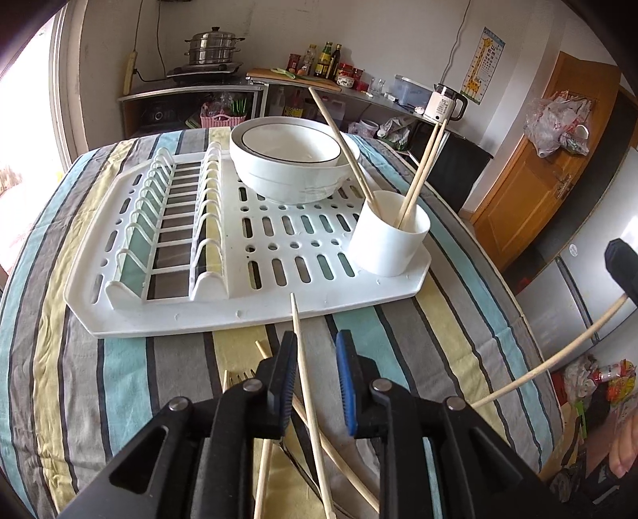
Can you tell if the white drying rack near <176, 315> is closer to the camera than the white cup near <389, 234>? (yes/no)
yes
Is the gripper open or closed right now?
Open
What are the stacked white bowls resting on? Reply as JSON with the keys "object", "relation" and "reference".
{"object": "stacked white bowls", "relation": "on", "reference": "white dish rack"}
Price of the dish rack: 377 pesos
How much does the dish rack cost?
377 pesos
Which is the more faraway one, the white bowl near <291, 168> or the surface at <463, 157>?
the surface at <463, 157>
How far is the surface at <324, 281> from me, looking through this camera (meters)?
roughly 0.226 m
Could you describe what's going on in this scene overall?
A robot gripper reaches toward a table covered with a striped cloth in a kitchen. A white dish rack on the table holds stacked white bowls and a white cup with wooden sticks in it, and more sticks lie loose on the cloth. Behind it is a counter with a steel pot, bottles and an electric kettle.
